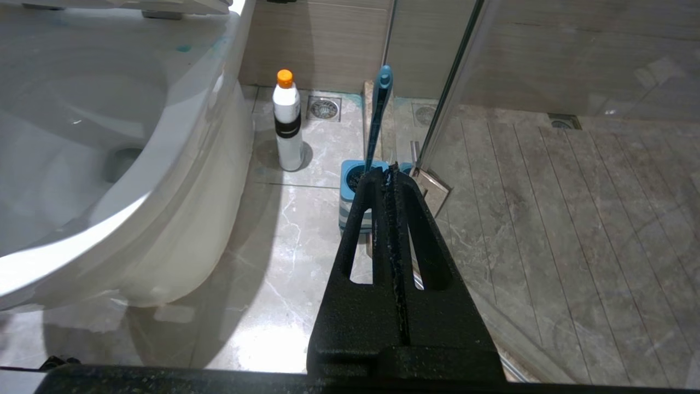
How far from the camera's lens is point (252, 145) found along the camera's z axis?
92.4 centimetres

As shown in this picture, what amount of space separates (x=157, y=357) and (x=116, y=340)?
0.291 ft

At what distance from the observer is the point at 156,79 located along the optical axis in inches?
21.70

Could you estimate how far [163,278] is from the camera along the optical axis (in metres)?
0.572

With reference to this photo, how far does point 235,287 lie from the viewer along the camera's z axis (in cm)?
72.7

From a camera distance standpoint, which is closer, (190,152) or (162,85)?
(190,152)

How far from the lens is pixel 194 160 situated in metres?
0.468

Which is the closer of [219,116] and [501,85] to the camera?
[501,85]

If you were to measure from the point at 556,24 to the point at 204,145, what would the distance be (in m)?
0.431

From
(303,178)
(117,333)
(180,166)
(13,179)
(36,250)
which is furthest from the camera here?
(303,178)

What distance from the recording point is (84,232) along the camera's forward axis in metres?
0.347

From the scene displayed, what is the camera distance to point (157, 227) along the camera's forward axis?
17.23 inches

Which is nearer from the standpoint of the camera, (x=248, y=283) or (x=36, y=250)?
(x=36, y=250)

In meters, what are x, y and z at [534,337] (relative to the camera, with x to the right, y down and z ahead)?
(0.368, 0.277, 0.699)

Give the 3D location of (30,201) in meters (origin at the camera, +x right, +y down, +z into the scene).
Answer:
(-0.478, 0.003, 0.516)

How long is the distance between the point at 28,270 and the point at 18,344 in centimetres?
49.0

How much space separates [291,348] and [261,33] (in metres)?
0.765

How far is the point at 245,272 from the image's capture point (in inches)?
29.33

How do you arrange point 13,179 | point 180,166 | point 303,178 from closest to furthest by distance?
point 180,166
point 13,179
point 303,178

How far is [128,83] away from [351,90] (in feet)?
2.047

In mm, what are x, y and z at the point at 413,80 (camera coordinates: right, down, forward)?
(170, -328, 964)

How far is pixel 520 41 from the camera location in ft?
1.037

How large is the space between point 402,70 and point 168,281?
2.461ft
